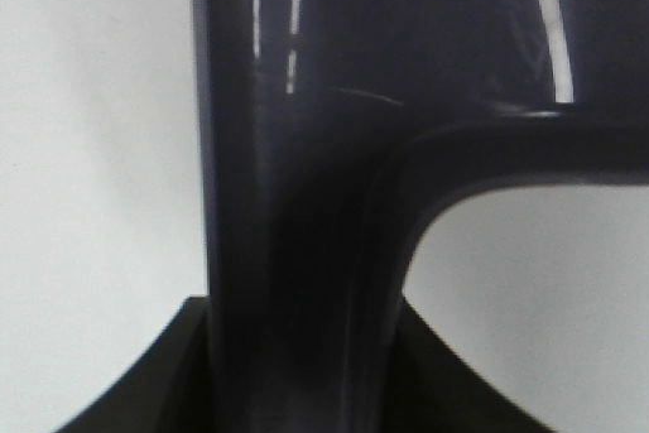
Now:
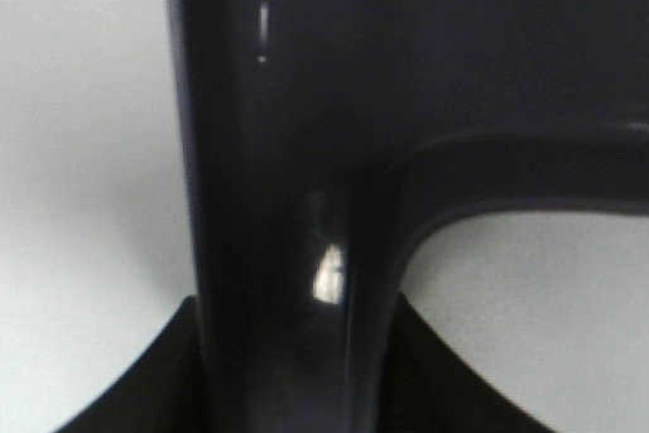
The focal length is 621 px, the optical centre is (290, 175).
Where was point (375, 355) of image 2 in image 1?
on the gripper
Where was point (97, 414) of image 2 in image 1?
on the gripper
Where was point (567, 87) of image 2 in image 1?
[621, 127]
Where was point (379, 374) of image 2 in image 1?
on the gripper
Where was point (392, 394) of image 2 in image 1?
on the gripper
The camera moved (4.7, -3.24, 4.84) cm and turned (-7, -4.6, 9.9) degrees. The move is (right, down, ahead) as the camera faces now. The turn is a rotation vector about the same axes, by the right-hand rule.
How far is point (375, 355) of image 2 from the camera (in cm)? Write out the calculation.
Match in image 1: it moves with the camera, so can't triangulate
Estimated depth ≈ 11.2 cm
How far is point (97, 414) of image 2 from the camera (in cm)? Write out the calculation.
Match in image 1: it moves with the camera, so can't triangulate
Estimated depth ≈ 7.8 cm
